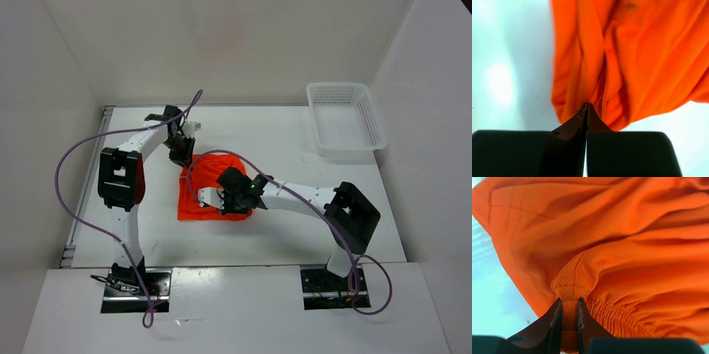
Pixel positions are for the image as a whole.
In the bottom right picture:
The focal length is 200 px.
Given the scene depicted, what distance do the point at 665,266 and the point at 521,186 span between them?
5.44 inches

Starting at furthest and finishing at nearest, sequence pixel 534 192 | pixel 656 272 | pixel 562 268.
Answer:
pixel 656 272
pixel 562 268
pixel 534 192

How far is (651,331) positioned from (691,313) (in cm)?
4.8

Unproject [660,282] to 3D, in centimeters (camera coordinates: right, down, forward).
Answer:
(6.5, 1.7, 18.8)

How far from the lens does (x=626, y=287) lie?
0.179 m

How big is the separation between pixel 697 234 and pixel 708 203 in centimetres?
2.6

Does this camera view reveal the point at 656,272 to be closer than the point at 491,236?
No

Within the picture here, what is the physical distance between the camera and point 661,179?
0.151 m

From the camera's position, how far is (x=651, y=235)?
167mm

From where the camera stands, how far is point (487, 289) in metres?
0.161

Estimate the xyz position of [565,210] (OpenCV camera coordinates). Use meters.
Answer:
(-0.018, -0.040, 0.145)

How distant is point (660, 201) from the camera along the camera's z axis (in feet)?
0.526

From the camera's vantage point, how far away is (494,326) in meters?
0.183

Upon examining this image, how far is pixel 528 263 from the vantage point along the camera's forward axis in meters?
0.154

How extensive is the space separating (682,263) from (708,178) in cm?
7.2

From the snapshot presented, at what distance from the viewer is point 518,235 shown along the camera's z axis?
5.60 inches

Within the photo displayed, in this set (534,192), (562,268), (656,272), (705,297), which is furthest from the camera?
(705,297)

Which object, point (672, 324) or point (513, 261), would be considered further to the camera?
point (672, 324)

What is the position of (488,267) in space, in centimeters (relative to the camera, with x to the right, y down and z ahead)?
(-8.1, 0.2, 15.2)

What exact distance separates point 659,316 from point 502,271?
0.160m

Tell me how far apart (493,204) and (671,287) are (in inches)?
6.66

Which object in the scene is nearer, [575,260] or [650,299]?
[575,260]

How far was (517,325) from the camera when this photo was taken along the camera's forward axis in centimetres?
19.3
